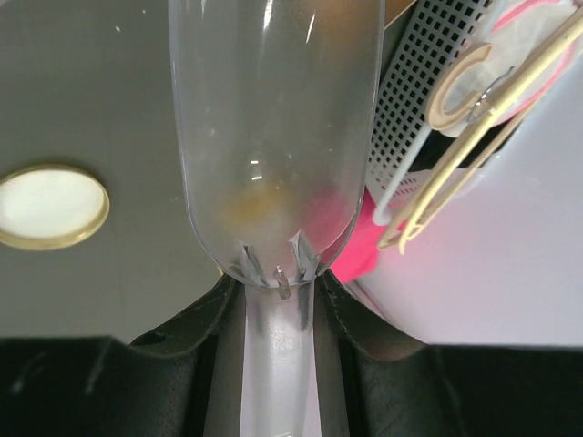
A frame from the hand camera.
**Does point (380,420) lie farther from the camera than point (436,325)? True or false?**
false

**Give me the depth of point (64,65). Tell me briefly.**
About 22.9 centimeters.

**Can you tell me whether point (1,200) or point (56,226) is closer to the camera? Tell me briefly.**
point (1,200)

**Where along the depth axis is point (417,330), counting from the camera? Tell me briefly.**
Roughly 73.4 centimeters.

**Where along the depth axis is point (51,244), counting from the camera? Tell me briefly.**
I'd estimate 30.9 centimeters.

